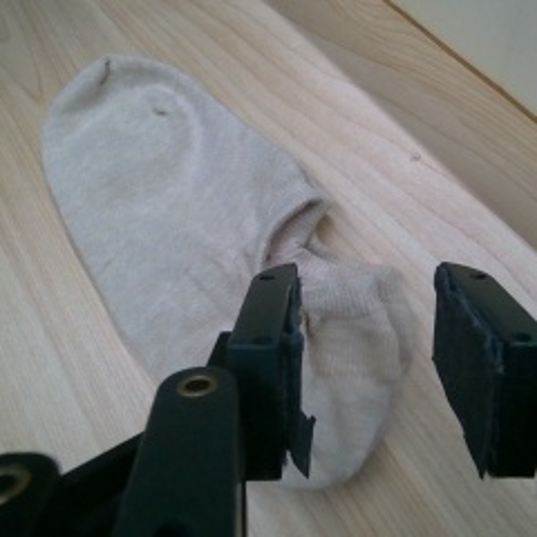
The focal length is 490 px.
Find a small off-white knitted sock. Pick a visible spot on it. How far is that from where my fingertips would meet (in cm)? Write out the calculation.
Where the fingertips would meet: pixel (363, 305), depth ≈ 11.2 cm
Small off-white knitted sock: pixel (193, 206), depth ≈ 18.9 cm
Forward = object depth − fingertip depth = 18.9 − 11.2 = 7.7 cm
Right of the fingertips ≈ -6.0 cm
Down from the fingertips ≈ -3.3 cm
Distance = √(forward² + right² + down²) = √(7.7² + (-6.0)² + (-3.3)²) = 10.3 cm
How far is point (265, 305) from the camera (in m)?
0.088
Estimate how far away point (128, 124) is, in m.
0.207
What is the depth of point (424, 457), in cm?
14.8
